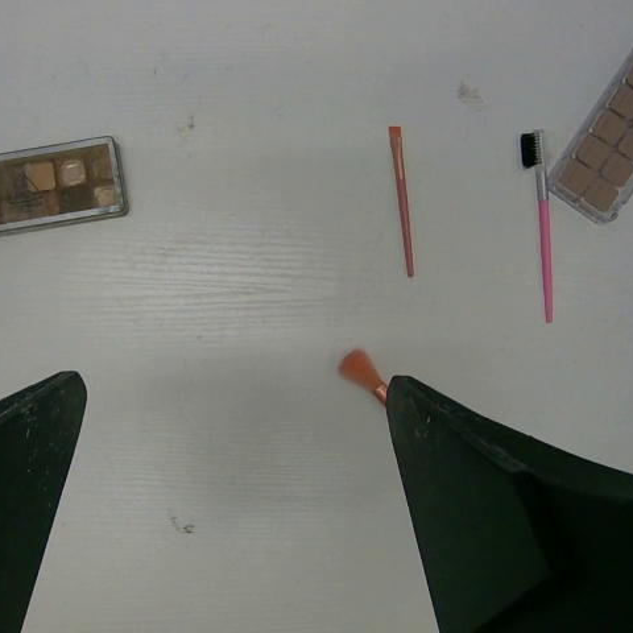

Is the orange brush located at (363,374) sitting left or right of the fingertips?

right

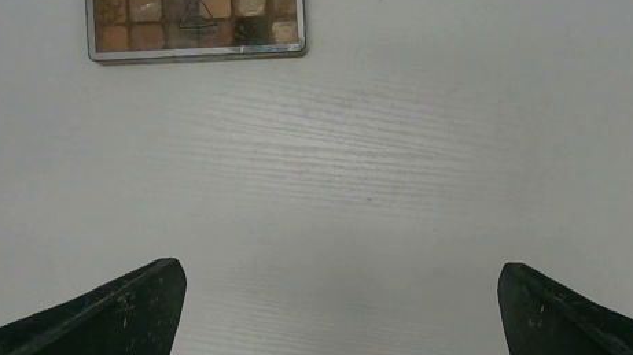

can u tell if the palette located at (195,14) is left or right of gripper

left

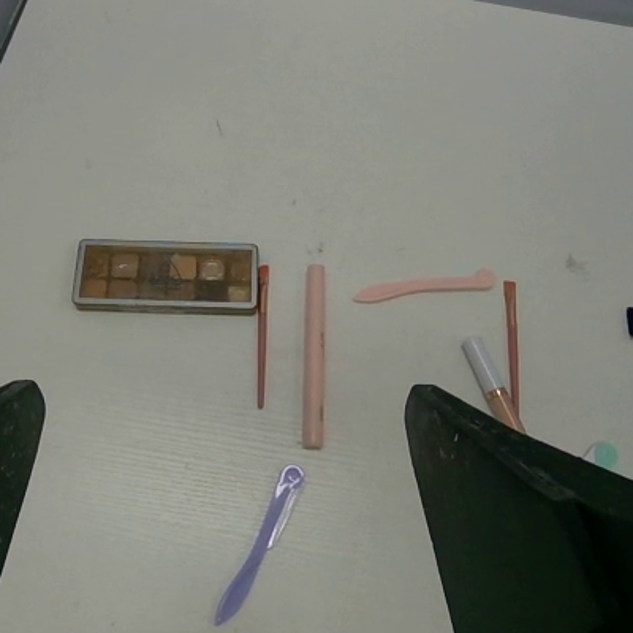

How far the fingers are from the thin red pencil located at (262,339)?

280 millimeters

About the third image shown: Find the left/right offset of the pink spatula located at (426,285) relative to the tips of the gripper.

right by 134 millimeters

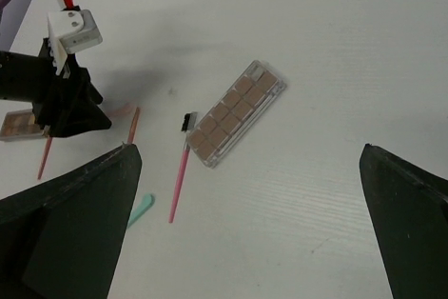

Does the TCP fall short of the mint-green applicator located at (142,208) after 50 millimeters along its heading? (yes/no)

yes

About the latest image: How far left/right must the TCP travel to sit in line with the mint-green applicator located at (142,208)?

left by 128 millimeters

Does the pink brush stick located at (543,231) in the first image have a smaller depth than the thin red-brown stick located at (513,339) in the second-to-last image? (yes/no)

yes

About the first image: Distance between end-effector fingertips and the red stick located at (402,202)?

248 millimeters

